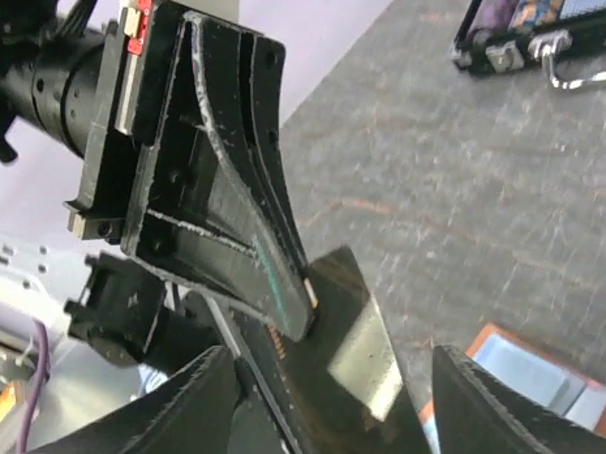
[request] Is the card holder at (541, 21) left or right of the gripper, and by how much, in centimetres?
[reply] 17.0 centimetres to the right
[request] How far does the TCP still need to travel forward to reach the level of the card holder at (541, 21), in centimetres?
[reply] 38.7 centimetres
